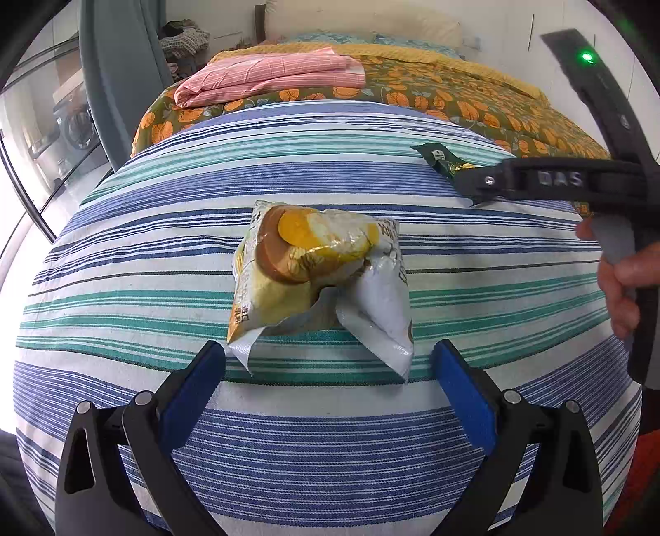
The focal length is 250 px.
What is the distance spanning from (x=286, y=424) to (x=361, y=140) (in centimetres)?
26.2

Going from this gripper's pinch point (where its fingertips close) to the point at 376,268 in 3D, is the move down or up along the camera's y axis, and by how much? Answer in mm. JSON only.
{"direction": "up", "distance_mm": 38}

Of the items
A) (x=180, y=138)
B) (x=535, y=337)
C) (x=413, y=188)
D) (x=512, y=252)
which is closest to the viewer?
(x=535, y=337)

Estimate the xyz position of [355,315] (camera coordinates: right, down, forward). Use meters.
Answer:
(0.011, 0.016, 0.100)

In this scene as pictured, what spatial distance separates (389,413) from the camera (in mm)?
97

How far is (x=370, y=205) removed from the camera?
0.175 meters

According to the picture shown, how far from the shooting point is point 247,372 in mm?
107

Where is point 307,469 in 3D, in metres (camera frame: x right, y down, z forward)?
(-0.009, 0.081, 0.082)

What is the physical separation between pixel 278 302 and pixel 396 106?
398 mm

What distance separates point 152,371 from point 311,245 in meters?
0.108

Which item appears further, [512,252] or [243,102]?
[243,102]

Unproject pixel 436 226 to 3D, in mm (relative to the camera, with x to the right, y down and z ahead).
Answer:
(76, -35, 165)

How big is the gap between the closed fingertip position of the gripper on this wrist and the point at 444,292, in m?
0.070

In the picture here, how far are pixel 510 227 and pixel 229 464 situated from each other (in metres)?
0.247

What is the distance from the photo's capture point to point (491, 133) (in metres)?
0.356

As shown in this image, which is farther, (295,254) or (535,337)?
(535,337)

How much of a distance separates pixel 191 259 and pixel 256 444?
11.7 cm

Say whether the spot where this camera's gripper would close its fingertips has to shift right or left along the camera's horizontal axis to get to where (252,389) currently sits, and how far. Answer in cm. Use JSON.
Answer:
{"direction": "left", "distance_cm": 3.5}

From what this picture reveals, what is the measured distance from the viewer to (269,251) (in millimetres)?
94

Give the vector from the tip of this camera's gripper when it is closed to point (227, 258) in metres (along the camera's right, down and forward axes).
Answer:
(-0.062, -0.046, 0.016)

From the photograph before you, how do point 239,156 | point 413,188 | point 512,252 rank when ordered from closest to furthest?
point 512,252
point 413,188
point 239,156

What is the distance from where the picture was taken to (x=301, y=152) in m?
0.222

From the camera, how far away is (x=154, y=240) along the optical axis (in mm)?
157

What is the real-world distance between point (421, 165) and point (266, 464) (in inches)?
10.03

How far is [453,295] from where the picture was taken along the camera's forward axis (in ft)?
0.434

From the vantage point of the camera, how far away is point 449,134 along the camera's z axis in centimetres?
27.6

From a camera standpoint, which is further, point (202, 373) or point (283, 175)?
point (283, 175)
